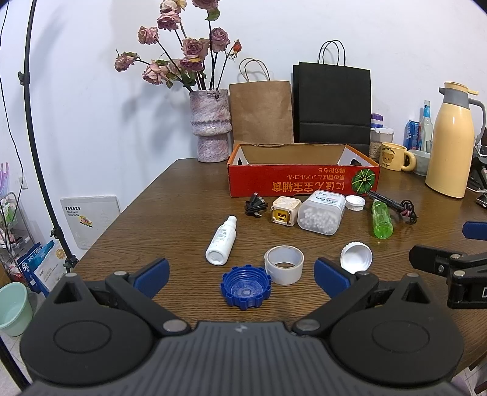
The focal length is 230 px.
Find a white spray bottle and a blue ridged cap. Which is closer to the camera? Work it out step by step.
White spray bottle: pixel (221, 241), depth ≈ 29.2 cm
Blue ridged cap: pixel (246, 287), depth ≈ 23.9 cm
Compare the depths: 23.9 < 29.2
Closer: blue ridged cap
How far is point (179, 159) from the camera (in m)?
0.821
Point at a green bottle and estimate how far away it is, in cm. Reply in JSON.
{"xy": [380, 219], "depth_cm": 31.5}
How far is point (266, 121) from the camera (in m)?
0.720
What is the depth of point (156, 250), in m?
0.322
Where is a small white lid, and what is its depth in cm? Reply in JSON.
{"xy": [355, 203], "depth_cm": 39.8}
